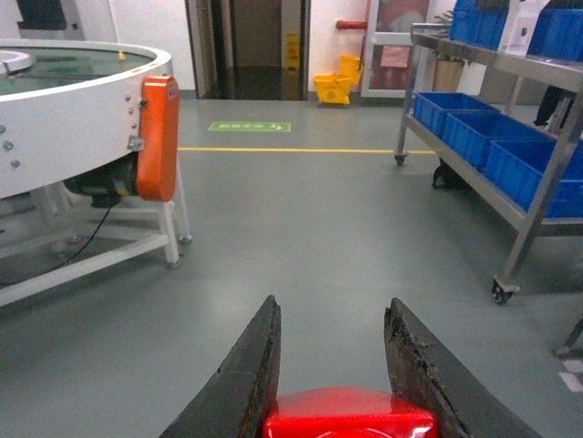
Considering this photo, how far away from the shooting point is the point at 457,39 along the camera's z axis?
213.5 centimetres

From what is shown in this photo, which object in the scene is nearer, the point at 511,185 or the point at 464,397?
the point at 464,397

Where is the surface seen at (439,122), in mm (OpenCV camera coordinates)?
(831, -618, 2097)

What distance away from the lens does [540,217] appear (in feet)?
4.266

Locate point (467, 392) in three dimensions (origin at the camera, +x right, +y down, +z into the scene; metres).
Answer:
(0.031, 0.030, 0.066)

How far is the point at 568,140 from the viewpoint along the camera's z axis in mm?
1143

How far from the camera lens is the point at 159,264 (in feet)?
5.526

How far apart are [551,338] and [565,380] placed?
18.1cm

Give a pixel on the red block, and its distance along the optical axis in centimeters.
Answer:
(351, 415), 6.7 centimeters

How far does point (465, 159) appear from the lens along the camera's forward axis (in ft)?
6.003

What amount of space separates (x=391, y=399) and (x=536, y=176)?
1542 mm

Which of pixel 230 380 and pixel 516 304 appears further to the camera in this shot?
pixel 516 304

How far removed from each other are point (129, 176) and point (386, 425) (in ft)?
4.484

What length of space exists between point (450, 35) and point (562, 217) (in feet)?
4.734

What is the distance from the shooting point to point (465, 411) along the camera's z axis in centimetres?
6.3

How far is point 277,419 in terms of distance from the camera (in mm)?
68

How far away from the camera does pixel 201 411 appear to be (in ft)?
0.212

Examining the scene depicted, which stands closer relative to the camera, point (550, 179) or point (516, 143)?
point (550, 179)
